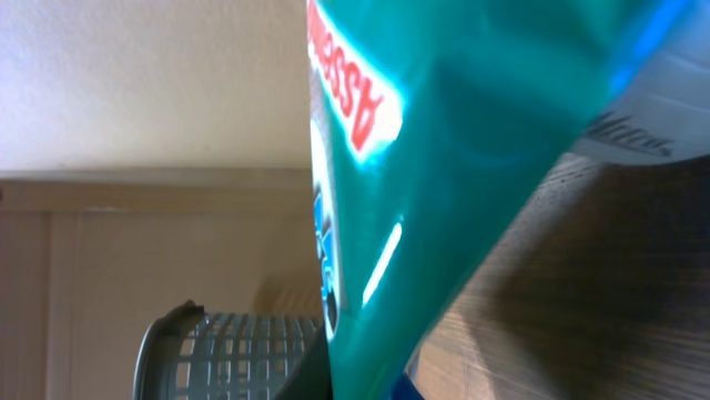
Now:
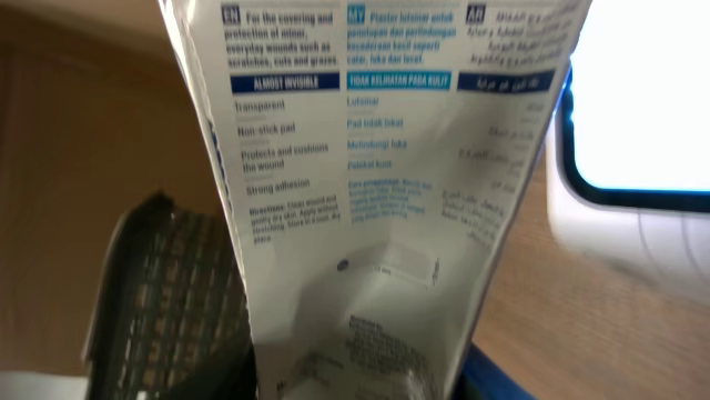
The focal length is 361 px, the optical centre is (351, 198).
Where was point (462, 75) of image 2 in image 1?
out of view
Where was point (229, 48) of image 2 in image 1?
out of view
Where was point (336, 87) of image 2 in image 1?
out of view
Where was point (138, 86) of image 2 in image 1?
[156, 214]
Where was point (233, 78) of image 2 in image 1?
out of view
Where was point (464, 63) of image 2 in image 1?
out of view
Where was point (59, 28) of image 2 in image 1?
[83, 185]
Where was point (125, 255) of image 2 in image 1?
[157, 367]
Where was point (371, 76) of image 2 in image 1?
out of view
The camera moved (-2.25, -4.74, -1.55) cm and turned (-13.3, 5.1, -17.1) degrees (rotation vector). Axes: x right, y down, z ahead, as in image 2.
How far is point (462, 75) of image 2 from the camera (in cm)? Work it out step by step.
Match in image 1: out of view, so can't triangulate
Depth: about 7.0 cm
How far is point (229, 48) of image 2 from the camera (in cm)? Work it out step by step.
Match in image 1: out of view, so can't triangulate
Depth: about 6.5 cm
